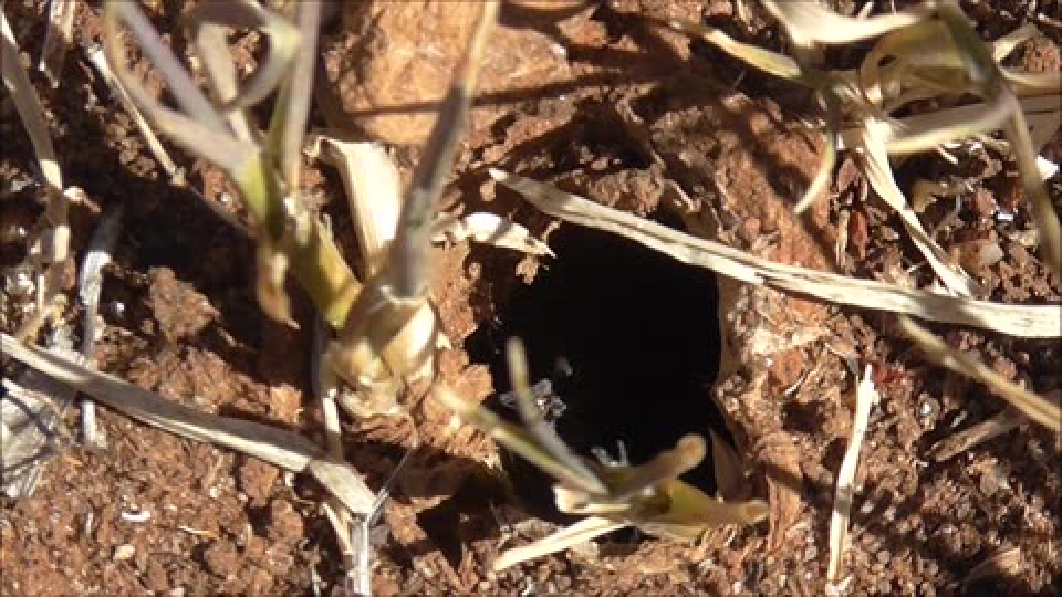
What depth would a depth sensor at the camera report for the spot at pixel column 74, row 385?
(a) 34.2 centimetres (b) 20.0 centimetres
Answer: (b) 20.0 centimetres
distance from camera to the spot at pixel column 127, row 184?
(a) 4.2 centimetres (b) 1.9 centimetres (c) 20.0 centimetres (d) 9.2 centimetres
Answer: (c) 20.0 centimetres
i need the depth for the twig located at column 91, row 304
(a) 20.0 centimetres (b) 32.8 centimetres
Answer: (a) 20.0 centimetres
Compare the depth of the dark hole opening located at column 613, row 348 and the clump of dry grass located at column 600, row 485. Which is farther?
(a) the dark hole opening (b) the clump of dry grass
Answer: (a) the dark hole opening
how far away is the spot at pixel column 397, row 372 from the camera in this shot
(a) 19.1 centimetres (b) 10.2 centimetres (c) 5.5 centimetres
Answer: (a) 19.1 centimetres
